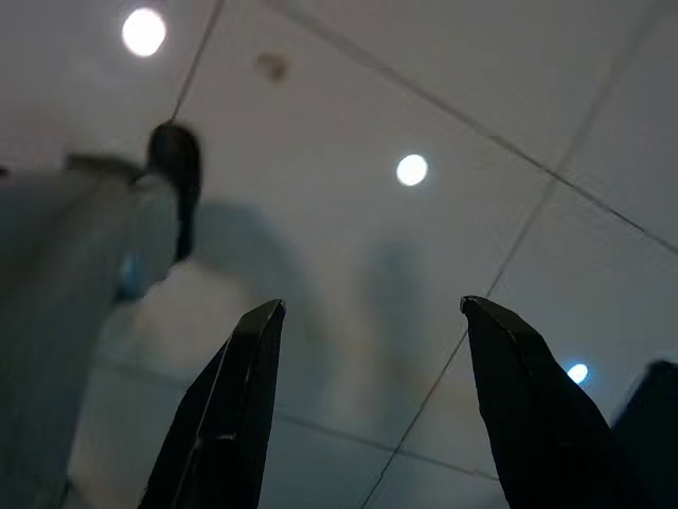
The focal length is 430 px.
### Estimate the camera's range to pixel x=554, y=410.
The depth is 7.3 cm.

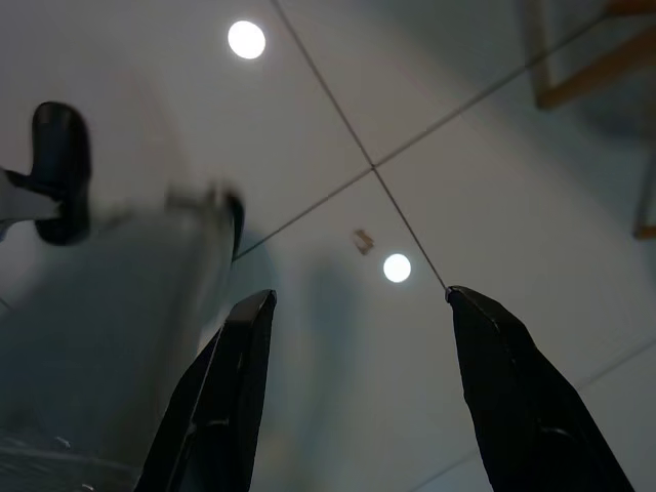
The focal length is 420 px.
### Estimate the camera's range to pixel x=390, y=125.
The depth is 69.0 cm.

